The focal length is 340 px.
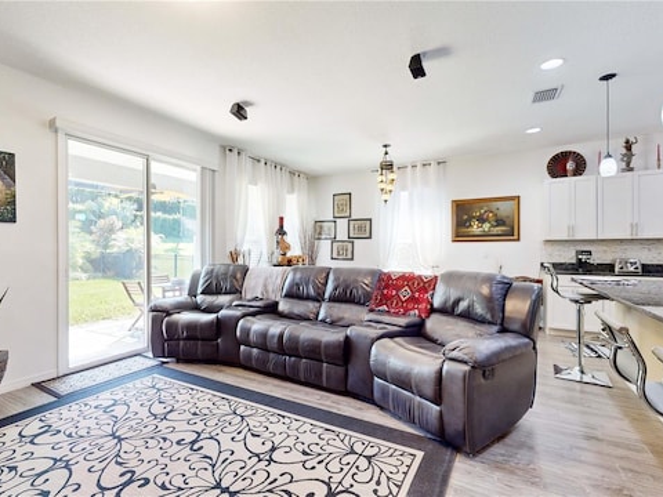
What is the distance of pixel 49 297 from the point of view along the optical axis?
9.92 feet

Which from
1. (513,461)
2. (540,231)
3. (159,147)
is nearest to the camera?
(513,461)

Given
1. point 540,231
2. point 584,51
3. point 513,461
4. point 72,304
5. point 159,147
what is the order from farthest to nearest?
point 540,231 → point 159,147 → point 72,304 → point 584,51 → point 513,461

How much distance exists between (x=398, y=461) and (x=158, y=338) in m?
2.75

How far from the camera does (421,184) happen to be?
589 cm

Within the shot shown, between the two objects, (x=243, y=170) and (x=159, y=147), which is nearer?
(x=159, y=147)

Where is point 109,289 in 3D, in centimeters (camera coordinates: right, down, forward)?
(-246, 45, 364)

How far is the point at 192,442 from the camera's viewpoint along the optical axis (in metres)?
2.05

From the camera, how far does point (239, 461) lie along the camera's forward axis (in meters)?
1.88

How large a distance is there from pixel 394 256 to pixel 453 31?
13.5 ft

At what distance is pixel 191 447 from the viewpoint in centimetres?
199

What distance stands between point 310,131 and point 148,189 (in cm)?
211

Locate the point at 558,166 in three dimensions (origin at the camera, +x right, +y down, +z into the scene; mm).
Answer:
(3339, -1213, 5050)

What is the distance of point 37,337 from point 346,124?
12.7 feet

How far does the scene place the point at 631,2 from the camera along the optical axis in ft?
6.86

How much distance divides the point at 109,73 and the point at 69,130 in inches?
27.8

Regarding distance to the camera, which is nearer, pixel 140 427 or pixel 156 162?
pixel 140 427

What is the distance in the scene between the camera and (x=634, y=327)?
2.55 m

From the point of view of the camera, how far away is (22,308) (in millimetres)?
2846

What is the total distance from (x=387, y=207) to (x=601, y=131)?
10.2 feet

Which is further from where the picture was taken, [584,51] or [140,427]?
[584,51]

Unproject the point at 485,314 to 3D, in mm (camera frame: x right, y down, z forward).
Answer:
(1149, 491, 2550)

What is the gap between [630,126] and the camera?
14.0 feet
